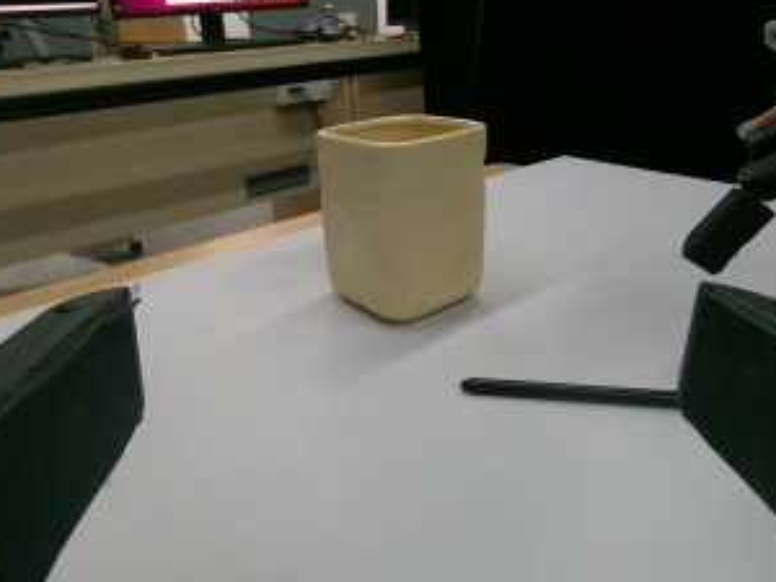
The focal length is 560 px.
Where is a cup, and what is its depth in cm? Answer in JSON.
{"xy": [399, 161], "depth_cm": 29.2}
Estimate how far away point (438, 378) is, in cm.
28.5
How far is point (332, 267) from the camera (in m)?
0.364
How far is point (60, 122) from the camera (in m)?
1.280
